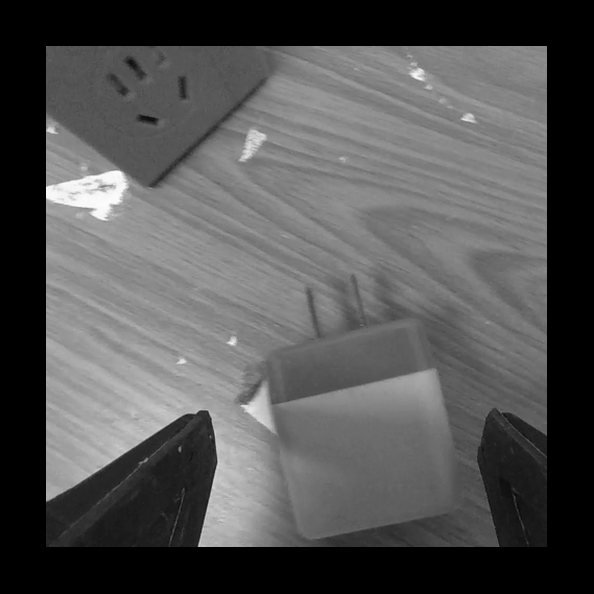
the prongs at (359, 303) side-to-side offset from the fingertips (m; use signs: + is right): +0.003
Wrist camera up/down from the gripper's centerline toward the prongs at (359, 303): up
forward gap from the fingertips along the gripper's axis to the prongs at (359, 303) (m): 0.040
